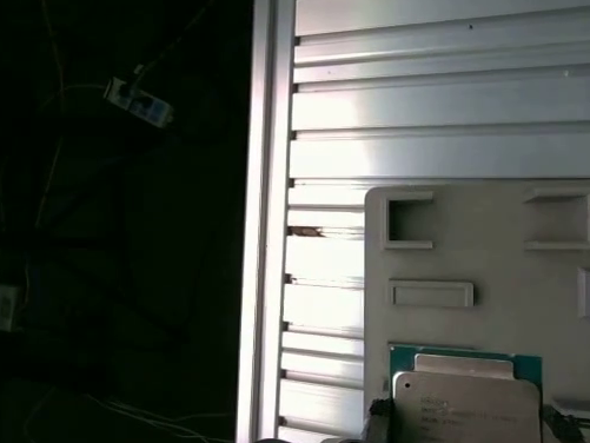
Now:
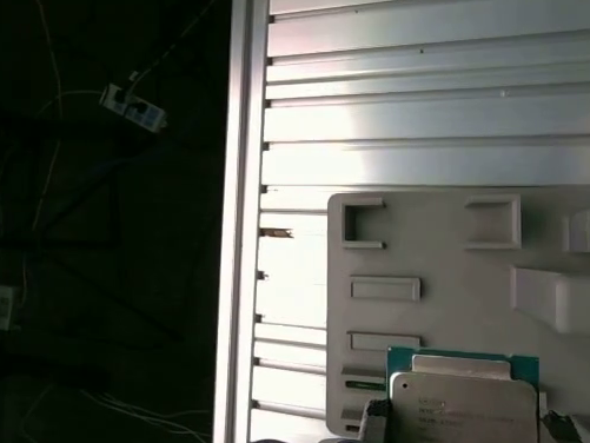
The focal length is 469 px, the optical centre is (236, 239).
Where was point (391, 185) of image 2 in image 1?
[439, 178]
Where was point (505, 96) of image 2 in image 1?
[570, 75]
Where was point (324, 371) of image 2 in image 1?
[361, 385]
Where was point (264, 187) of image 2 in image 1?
[291, 181]
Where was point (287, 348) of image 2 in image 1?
[319, 359]
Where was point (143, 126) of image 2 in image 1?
[148, 121]
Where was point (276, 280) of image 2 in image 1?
[305, 284]
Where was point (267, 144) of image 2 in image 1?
[295, 133]
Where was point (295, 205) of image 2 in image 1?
[327, 201]
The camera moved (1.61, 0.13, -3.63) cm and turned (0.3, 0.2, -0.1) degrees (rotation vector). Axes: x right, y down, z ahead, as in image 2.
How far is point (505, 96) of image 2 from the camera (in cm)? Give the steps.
Match in image 1: (570, 75)
Lens distortion: small
With the camera's turn undone = (570, 75) rotated by (-0.3, -0.2, 0.1) degrees = (567, 79)
Shift in x = 567 − 505 = 62 px
Pixels from centre = 567 − 236 = 331 px
Depth = (focal length × move right − pixels from centre × move ahead) ÷ shift = (469 × 1.61 − 331 × (-3.63)) ÷ 62 = (755.09 − (-1201.53)) ÷ 62 = 1956.62 ÷ 62 = 31.6 cm
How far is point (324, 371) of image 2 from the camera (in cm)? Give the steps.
Match in image 1: (361, 385)
Lens distortion: small
With the camera's turn undone = (361, 385) rotated by (-0.3, -0.2, 0.1) degrees = (359, 388)
Shift in x = 359 − 324 = 35 px
Pixels from centre = 359 − 236 = 123 px
Depth = (focal length × move right − pixels from centre × move ahead) ÷ shift = (469 × 1.61 − 123 × (-3.63)) ÷ 35 = (755.09 − (-446.49)) ÷ 35 = 1201.58 ÷ 35 = 34.3 cm
